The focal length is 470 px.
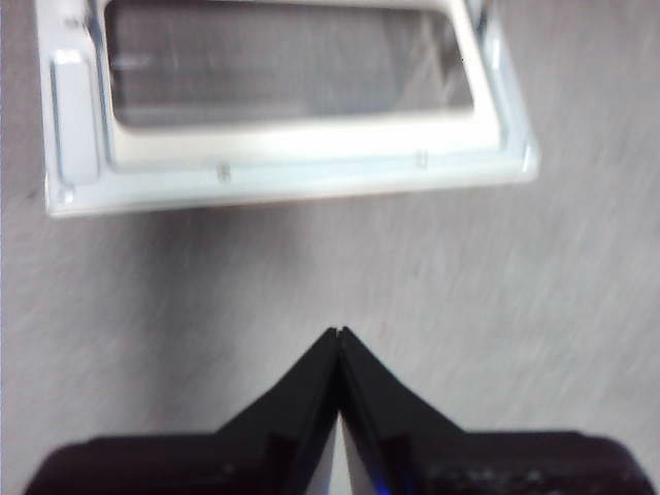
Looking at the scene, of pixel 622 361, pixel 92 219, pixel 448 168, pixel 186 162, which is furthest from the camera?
pixel 622 361

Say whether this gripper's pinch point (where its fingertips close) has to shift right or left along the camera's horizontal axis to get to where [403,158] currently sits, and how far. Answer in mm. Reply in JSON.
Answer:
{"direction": "right", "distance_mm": 40}

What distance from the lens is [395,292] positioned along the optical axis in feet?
1.037

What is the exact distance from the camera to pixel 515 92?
328mm

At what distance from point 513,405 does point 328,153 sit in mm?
210

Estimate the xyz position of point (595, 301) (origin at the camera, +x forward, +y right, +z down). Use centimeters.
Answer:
(36.1, 19.8, 4.1)

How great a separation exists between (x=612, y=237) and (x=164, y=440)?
0.407 m

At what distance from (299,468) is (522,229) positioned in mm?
323

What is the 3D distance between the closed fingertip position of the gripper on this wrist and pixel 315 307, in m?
0.175

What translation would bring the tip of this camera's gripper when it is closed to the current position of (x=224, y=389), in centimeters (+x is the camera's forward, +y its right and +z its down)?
(14.7, -6.6, 5.1)

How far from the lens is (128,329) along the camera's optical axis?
26.4 cm

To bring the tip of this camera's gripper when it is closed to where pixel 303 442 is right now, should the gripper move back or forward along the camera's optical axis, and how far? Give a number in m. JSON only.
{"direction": "back", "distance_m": 0.045}

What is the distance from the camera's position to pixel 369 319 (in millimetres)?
306

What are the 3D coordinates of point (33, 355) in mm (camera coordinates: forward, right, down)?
(248, -160, 56)

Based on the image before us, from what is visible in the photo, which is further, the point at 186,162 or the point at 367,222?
the point at 367,222

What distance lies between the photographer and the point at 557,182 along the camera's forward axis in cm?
38.0

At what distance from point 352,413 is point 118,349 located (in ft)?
0.668

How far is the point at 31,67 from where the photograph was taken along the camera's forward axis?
0.286m

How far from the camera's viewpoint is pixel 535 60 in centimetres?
40.6

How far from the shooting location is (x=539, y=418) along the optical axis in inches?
12.72

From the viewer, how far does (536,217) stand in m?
0.366

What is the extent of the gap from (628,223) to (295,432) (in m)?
0.402

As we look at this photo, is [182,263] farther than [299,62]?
No

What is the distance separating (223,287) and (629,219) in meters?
0.334

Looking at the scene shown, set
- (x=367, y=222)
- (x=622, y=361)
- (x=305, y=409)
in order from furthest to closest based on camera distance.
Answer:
(x=622, y=361) > (x=367, y=222) > (x=305, y=409)

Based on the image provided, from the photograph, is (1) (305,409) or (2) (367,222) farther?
(2) (367,222)

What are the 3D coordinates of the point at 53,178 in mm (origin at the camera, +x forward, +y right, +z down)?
(230, -139, -34)
